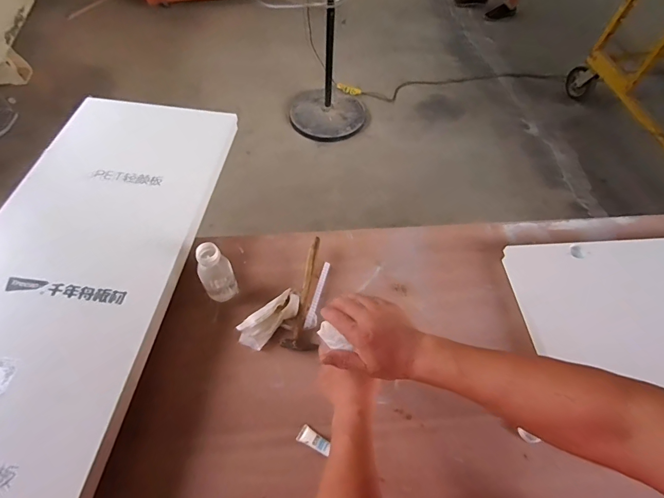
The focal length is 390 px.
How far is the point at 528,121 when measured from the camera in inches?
91.12

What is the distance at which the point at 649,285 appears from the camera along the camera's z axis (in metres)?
0.834

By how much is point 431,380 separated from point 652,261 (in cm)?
69.9

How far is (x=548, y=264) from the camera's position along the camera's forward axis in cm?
83.7

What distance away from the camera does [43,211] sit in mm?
784

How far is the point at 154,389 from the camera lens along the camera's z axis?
65.3 centimetres

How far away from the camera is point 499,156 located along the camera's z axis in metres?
2.056

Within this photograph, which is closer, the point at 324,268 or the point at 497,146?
the point at 324,268

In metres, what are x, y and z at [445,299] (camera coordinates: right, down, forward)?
(0.236, 0.105, 0.805)

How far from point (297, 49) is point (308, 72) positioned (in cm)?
14.1

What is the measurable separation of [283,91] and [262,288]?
5.730 feet

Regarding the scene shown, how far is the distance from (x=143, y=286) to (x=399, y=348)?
0.481 metres

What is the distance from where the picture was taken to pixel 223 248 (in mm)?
862

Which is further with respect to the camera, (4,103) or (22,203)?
(4,103)

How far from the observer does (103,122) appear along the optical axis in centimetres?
91.2

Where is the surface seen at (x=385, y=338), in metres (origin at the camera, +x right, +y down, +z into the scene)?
(0.070, 0.117, 0.503)

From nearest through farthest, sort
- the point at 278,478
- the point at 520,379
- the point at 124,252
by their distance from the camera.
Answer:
the point at 520,379 < the point at 278,478 < the point at 124,252

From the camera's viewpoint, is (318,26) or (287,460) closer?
(287,460)

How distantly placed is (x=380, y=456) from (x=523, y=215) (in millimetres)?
1609

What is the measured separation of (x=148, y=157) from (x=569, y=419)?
35.29 inches

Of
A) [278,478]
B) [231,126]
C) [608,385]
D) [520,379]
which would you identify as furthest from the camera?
[231,126]

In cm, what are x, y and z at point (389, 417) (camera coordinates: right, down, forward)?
(10.1, 29.5, 67.8)

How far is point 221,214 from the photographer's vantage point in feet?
5.986
